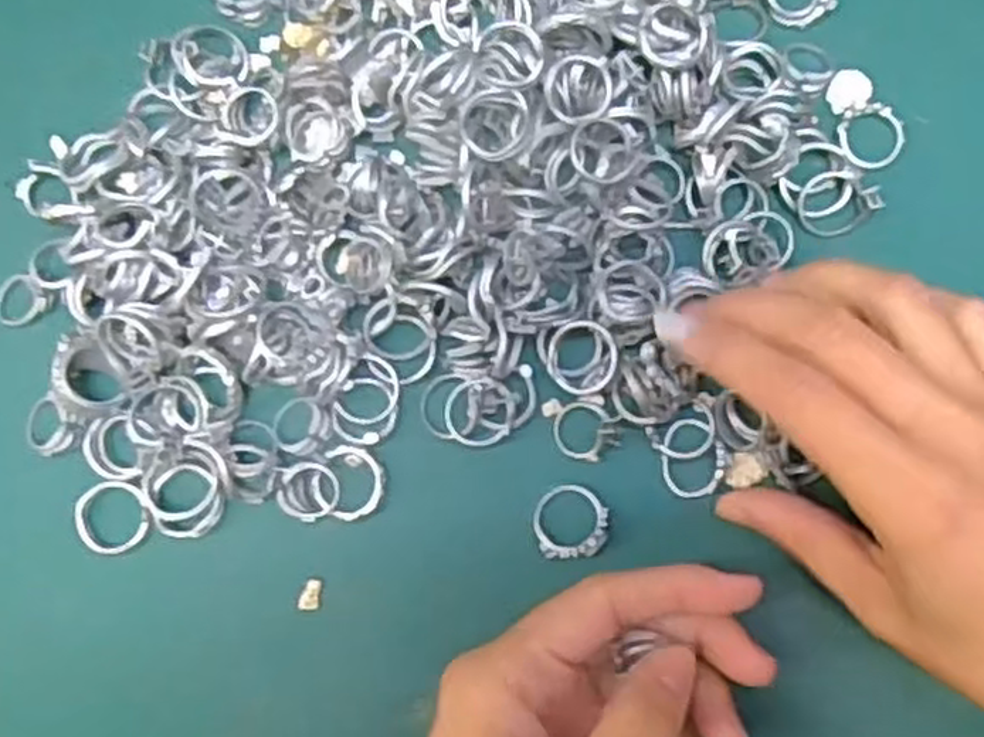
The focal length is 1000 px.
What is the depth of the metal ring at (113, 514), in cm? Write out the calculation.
Edges: (73, 522), (151, 522)
True size ≈ 2.4 cm
Size in the image = 151 - 73 = 78 px
Distance from the camera = focal length × true size / size in the image = 1000 × 2.4 / 78 = 30.8 cm
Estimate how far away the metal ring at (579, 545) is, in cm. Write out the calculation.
Edges: (531, 522), (610, 522)
True size ≈ 2.3 cm
Size in the image = 610 - 531 = 79 px
Distance from the camera = focal length × true size / size in the image = 1000 × 2.3 / 79 = 29.1 cm
